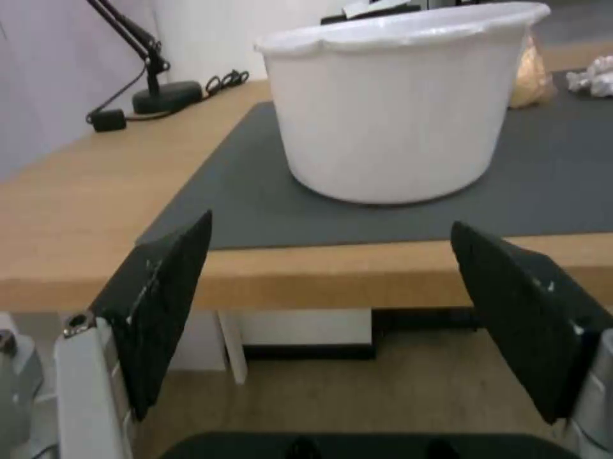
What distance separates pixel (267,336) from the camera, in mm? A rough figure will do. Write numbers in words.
One thousand one hundred twenty-five millimetres
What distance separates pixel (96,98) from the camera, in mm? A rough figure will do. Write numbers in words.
Eight hundred twenty-one millimetres
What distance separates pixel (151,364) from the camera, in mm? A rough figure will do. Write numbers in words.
Eighty-three millimetres
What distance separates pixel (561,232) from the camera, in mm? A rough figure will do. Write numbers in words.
One hundred eighty-nine millimetres
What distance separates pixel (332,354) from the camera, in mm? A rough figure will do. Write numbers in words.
One thousand one hundred sixteen millimetres
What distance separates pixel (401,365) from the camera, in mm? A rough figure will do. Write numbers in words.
One thousand eighty-one millimetres
